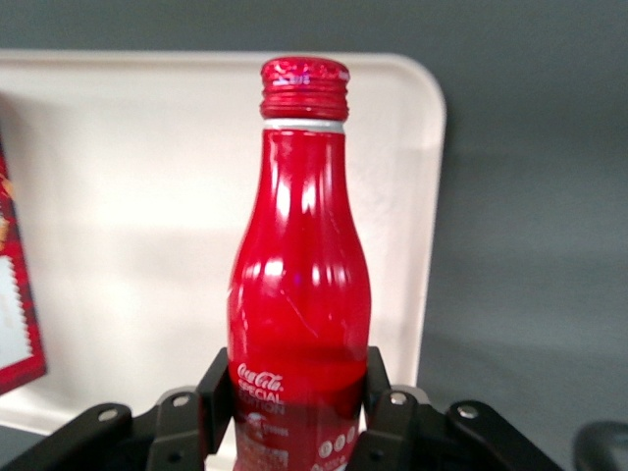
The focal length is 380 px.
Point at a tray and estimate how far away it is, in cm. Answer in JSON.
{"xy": [131, 147], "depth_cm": 25.3}
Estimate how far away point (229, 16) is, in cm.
23.5
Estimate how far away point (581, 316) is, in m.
0.211
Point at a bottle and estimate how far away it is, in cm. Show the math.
Location: (299, 291)
Endpoints: (235, 263), (365, 263)
Span in pixels = 365 - 235 = 130 px
Real span ≈ 3.8 cm
Distance = focal length * real span / span in pixels = 380 * 3.8 / 130 = 11.1 cm
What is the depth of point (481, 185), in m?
0.216
